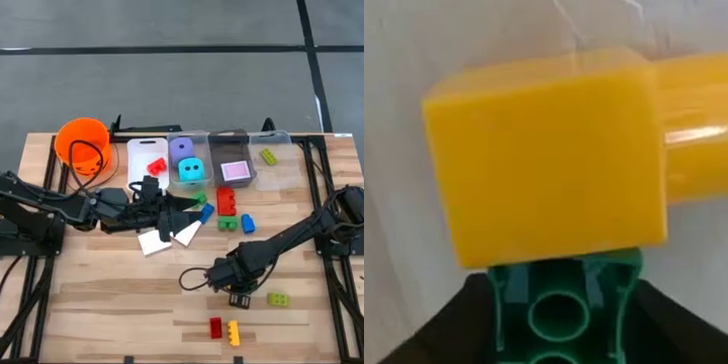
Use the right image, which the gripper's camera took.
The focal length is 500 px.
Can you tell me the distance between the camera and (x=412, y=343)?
0.07 metres

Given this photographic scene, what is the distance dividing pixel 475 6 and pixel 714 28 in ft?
0.16

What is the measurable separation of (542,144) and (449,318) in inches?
1.28

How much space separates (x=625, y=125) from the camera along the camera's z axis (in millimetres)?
80

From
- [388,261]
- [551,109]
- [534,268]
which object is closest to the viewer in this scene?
[551,109]

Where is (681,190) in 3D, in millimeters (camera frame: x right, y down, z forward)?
(24, 2, 91)

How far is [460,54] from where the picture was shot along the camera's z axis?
10.6cm

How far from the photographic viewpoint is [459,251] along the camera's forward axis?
0.282ft

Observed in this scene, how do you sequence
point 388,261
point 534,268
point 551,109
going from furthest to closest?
point 388,261, point 534,268, point 551,109

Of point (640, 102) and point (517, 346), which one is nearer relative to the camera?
point (640, 102)

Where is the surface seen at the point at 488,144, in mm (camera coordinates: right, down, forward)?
(-9, -6, 80)

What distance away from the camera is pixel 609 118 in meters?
0.08

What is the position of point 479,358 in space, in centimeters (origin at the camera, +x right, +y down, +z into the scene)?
(-1.0, 2.6, 7.1)

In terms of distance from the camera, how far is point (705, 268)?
0.12 metres

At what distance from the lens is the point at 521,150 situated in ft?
0.26

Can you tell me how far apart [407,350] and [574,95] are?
0.149ft

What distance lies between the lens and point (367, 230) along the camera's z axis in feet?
0.39

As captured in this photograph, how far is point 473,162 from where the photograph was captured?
8.1 centimetres

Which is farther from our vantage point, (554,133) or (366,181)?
(366,181)

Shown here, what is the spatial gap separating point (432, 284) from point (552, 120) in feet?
0.21

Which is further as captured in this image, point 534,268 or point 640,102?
point 534,268

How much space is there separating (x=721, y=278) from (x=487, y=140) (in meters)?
0.08

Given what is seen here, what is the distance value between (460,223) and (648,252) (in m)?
0.06
